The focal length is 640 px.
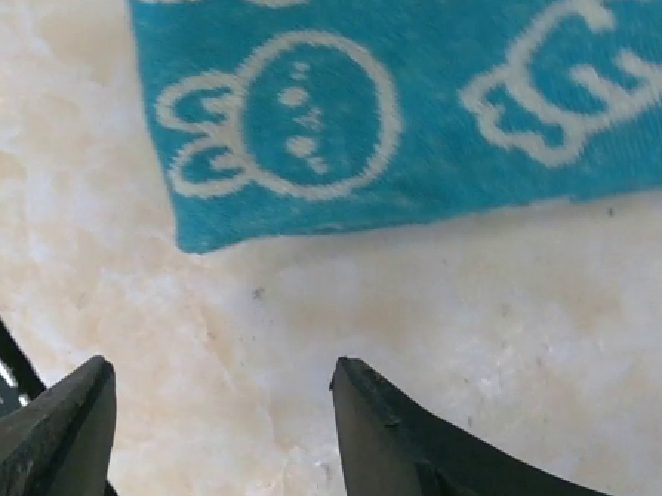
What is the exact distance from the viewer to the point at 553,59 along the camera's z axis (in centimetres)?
17.6

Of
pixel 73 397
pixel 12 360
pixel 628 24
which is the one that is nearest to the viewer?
pixel 73 397

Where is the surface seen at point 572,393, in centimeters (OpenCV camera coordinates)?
(7.2, 4.4, 20.2)

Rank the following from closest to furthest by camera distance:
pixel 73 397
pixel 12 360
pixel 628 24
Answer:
pixel 73 397 → pixel 628 24 → pixel 12 360

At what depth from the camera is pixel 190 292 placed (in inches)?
8.19

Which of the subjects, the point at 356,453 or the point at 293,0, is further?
the point at 293,0

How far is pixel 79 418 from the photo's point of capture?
0.340 feet

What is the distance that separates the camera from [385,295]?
0.20 meters

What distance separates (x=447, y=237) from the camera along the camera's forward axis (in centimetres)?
20.0

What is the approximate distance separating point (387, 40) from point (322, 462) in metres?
0.13

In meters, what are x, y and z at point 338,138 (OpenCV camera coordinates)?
(0.001, -0.030, 0.179)

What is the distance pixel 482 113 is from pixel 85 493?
13.4 cm

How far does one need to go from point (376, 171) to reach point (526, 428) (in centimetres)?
9.5

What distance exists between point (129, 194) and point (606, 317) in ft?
0.50

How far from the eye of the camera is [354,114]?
17.9cm

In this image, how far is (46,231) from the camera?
210 millimetres

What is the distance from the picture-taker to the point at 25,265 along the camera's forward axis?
0.695 ft

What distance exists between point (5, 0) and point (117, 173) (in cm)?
6.8

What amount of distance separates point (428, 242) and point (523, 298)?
33 mm

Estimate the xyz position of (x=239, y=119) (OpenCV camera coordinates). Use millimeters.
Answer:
(-26, -36, 182)

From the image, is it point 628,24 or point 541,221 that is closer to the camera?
point 628,24

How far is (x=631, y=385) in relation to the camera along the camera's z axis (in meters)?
0.20

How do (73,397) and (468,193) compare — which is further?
(468,193)
